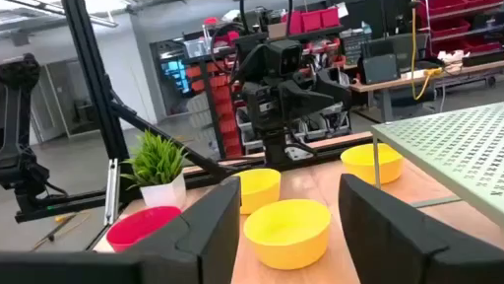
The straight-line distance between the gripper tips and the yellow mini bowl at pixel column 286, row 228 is 37.9 centimetres.
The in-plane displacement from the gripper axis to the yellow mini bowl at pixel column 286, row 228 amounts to 3.3 centimetres right and 23.9 centimetres down.
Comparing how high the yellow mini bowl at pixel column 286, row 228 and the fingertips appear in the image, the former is lower.
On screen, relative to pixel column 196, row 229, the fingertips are higher.
